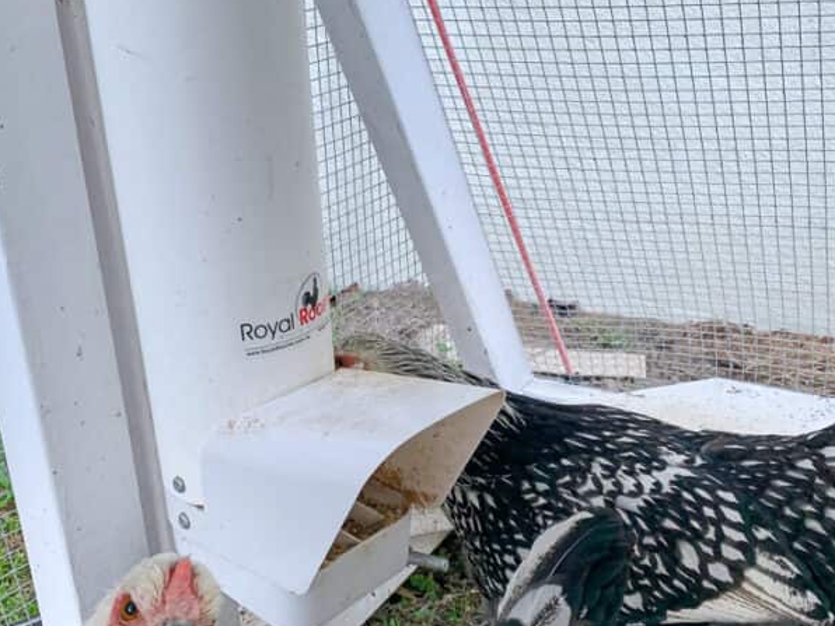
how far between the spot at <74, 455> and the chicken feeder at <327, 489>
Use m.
0.190 meters
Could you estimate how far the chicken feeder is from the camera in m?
0.641 meters
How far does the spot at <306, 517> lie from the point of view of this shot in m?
0.647 meters
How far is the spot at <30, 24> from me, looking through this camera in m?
0.685 meters
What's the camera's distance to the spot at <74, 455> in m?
0.758 meters
